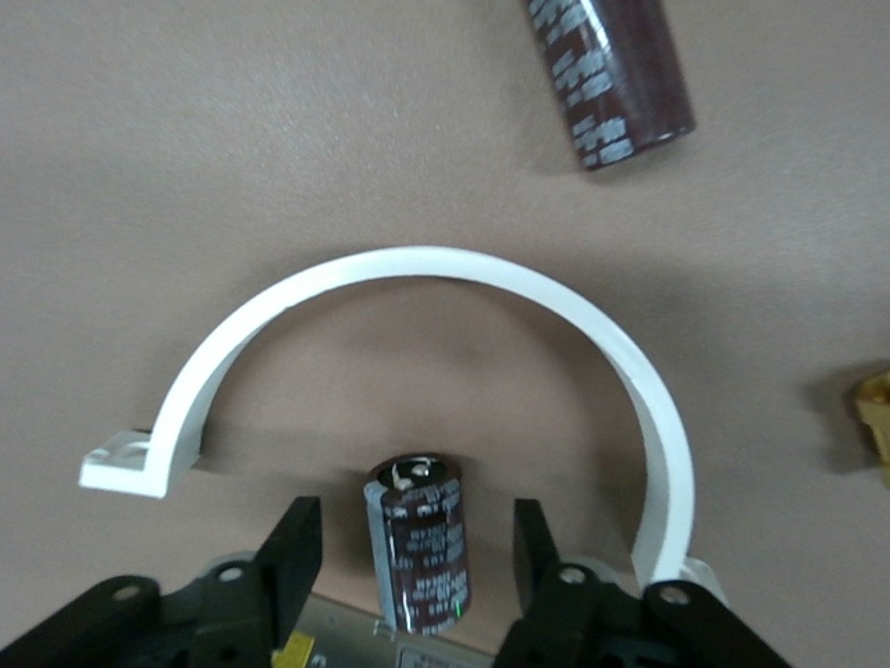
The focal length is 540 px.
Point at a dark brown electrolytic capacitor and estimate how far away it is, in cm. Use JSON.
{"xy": [422, 542], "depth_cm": 15.3}
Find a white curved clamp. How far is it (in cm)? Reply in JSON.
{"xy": [417, 273], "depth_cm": 14.3}
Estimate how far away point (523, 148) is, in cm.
15.7
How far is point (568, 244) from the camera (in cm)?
16.3
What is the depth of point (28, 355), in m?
0.17
